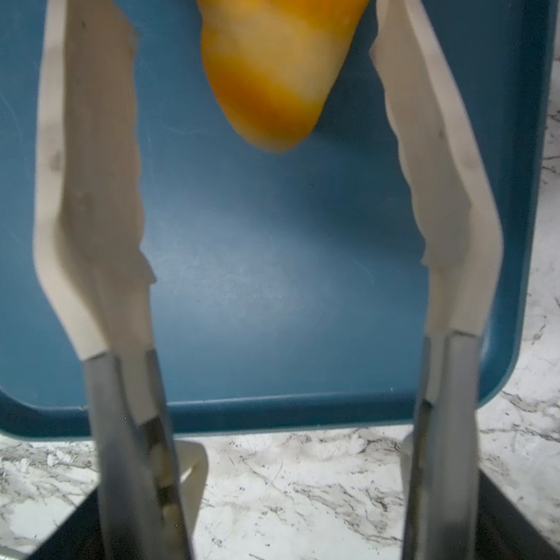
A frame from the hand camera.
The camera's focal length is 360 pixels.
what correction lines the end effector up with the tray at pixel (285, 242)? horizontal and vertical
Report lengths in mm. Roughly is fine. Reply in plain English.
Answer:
5 mm to the left and 20 mm up to line up with the tray.
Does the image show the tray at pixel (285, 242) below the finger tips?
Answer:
No.
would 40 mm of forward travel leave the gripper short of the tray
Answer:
yes
